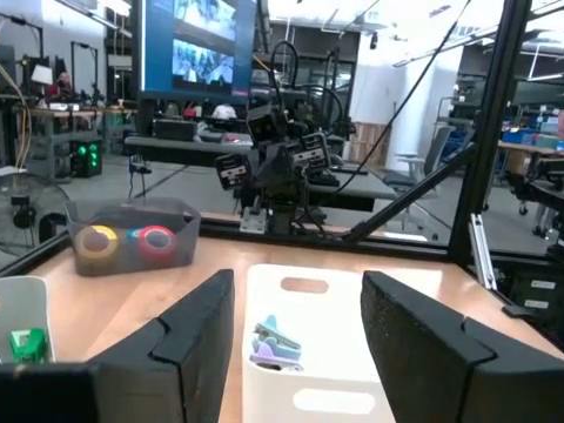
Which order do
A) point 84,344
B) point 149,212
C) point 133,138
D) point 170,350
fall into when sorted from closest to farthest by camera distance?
1. point 170,350
2. point 84,344
3. point 149,212
4. point 133,138

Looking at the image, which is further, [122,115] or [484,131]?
[122,115]

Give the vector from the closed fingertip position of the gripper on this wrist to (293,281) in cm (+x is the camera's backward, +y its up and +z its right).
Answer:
(-35.2, -6.4, 0.9)

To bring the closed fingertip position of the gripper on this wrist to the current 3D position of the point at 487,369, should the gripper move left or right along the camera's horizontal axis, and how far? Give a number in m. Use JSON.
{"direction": "right", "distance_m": 0.027}

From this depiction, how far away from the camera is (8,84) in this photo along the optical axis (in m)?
3.92

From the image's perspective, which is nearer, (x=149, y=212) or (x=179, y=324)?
(x=179, y=324)

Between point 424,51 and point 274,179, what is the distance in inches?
206.73

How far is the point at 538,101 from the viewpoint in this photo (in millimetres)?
5247

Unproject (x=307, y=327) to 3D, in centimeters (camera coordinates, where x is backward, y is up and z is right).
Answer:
(-46.6, -14.2, 3.0)

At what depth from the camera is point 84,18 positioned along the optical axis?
187.42 inches

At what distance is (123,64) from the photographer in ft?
16.57

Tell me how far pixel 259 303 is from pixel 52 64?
17.306 feet

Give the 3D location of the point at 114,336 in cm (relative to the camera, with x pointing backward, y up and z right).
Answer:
(-41.1, -14.0, -18.7)

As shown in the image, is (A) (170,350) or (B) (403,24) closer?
(A) (170,350)

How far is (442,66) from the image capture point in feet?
15.93

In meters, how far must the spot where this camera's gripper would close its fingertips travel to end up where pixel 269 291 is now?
0.35

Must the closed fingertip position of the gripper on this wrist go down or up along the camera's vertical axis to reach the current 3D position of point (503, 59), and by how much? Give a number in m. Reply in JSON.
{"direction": "up", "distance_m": 0.288}

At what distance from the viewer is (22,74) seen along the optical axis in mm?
4019

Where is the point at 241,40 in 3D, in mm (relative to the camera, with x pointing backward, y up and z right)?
(-1476, 664, -160)

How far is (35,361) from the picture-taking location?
0.957ft

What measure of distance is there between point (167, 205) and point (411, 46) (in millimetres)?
5215

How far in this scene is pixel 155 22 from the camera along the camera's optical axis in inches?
39.59

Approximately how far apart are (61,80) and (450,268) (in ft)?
16.75

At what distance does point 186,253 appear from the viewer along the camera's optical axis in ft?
1.99

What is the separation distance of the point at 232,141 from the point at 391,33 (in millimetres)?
4638

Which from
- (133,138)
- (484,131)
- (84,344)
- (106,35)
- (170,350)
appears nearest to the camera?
(170,350)

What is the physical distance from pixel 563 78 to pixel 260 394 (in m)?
6.32
